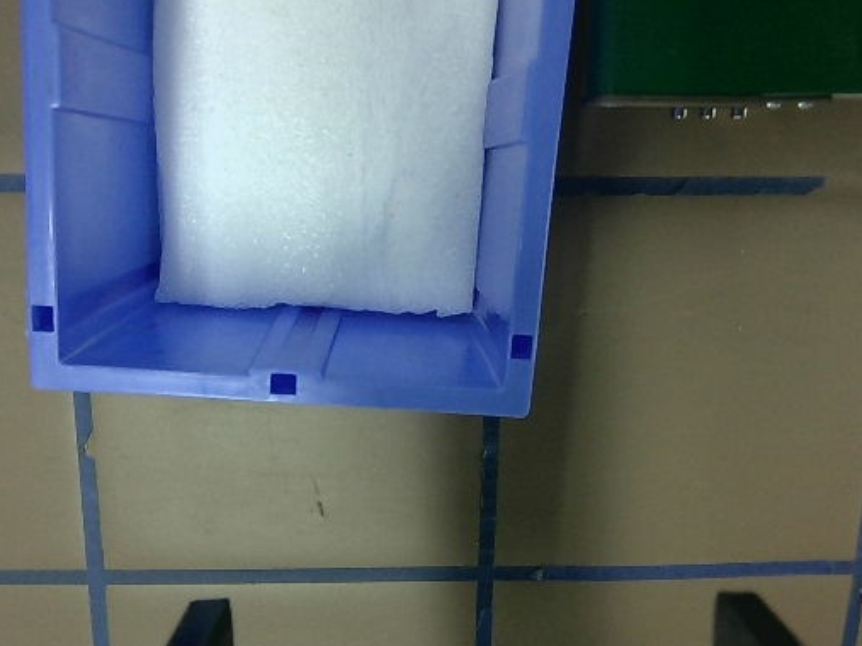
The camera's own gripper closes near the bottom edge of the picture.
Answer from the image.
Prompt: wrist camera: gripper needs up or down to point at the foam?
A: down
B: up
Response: B

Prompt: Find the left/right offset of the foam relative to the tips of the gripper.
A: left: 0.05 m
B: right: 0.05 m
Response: A

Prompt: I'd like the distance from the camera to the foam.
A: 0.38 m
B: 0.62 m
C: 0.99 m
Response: A

